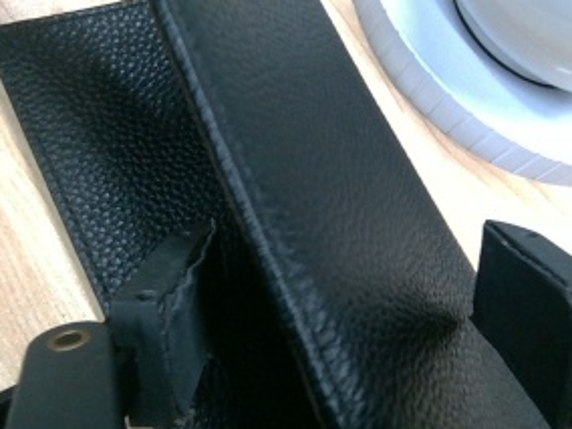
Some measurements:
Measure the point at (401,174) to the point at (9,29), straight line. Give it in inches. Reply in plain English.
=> They're about 4.6 inches apart.
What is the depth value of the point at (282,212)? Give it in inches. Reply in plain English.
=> About 2.9 inches from the camera.
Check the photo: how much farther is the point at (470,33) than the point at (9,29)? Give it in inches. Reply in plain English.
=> The point at (470,33) is 1.6 inches farther back.
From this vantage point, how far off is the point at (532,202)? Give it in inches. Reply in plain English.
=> 6.5 inches.
